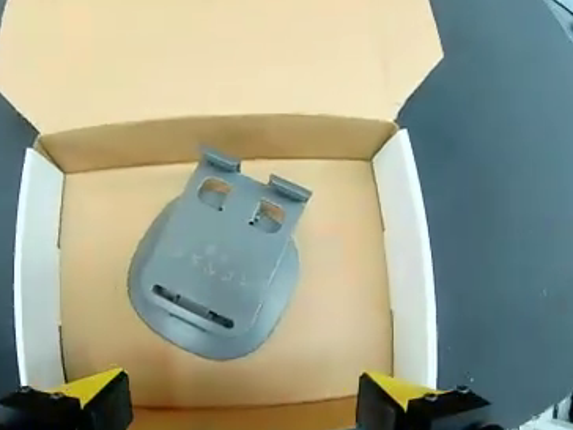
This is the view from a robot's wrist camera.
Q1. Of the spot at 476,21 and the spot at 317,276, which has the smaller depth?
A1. spot at 317,276

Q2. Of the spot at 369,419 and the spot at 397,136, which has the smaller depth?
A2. spot at 369,419

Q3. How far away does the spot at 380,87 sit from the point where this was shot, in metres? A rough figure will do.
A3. 0.17

